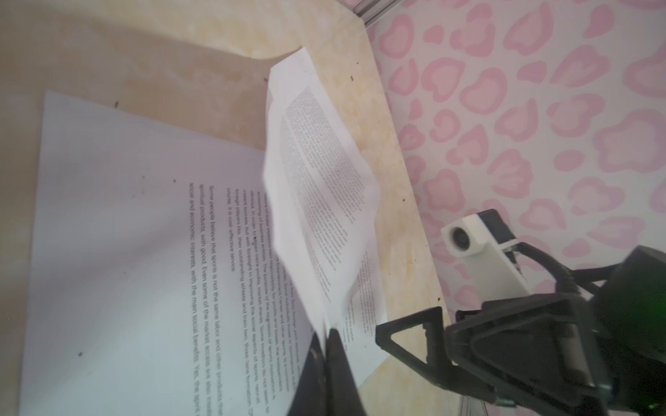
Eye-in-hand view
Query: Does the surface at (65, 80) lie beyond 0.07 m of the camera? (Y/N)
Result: Y.
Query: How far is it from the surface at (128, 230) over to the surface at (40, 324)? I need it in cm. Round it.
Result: 4 cm.
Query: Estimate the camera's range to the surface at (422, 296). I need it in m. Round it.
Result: 0.42 m.
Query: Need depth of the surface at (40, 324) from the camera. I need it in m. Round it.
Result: 0.09 m.
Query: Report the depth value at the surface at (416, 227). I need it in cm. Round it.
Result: 46 cm.
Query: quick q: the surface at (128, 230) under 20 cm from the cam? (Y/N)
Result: Y.
